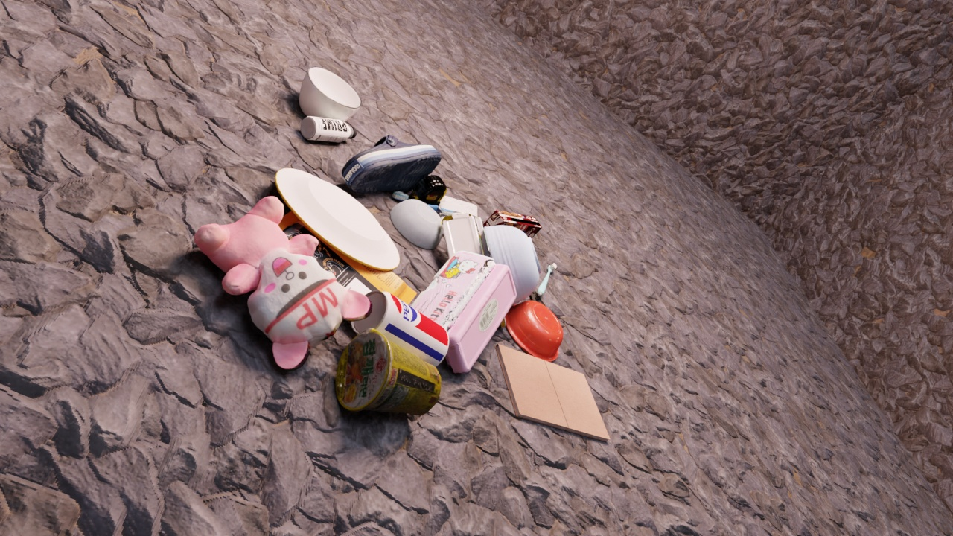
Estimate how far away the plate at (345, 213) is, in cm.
104.9
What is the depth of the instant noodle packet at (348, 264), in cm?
98.2
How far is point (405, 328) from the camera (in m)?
0.882
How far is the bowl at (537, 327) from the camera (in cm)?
123.1
